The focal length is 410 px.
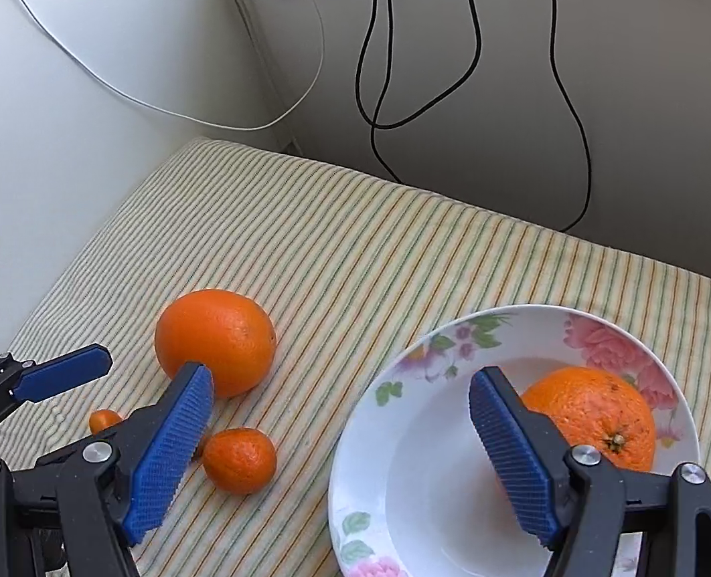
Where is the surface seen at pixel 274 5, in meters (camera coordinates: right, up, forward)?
(-0.087, 0.313, 0.370)

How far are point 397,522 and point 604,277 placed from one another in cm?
18.5

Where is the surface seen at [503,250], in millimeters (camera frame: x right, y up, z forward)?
(95, 24, 251)

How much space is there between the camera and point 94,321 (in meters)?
0.30

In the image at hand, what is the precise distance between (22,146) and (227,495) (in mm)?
345

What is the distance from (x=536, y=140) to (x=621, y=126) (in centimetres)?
8.9

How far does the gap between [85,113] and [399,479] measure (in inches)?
16.04

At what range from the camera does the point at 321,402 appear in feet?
0.73

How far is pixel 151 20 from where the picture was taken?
324 mm

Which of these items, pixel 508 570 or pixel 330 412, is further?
pixel 330 412

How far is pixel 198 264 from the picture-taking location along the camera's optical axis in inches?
12.01

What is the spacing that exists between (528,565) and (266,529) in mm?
132

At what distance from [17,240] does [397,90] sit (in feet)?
1.34

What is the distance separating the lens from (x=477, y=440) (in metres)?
0.19

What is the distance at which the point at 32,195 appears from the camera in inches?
11.61

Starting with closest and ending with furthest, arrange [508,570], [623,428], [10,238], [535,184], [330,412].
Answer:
[623,428]
[508,570]
[330,412]
[10,238]
[535,184]

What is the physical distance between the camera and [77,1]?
247mm

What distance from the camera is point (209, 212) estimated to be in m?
0.34

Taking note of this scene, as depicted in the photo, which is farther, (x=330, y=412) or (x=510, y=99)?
(x=510, y=99)

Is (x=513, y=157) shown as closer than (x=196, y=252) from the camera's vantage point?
No

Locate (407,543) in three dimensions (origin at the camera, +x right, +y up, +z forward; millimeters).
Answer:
(25, -117, 162)

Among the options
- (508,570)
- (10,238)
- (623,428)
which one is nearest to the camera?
(623,428)

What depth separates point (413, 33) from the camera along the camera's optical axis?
31.6 centimetres
